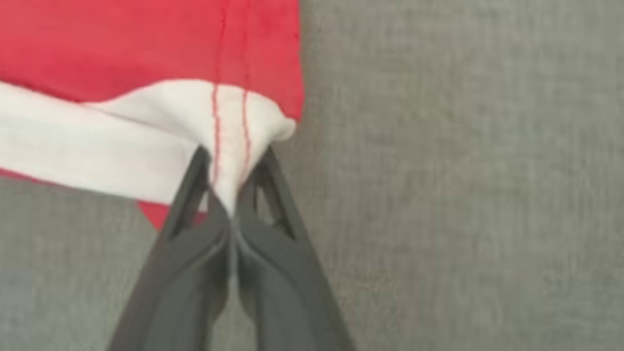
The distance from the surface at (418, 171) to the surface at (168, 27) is nine centimetres.
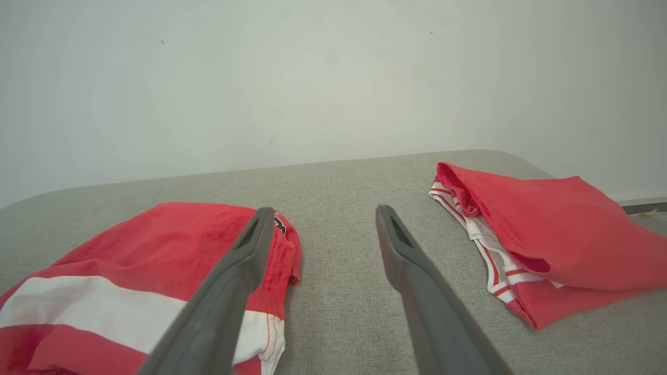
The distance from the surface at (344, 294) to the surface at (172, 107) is sixty-two centimetres.
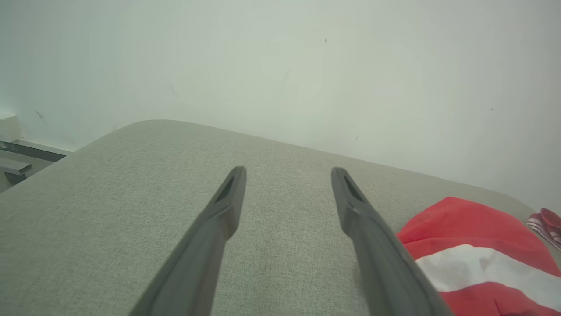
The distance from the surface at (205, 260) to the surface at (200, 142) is thirty-seven centimetres.
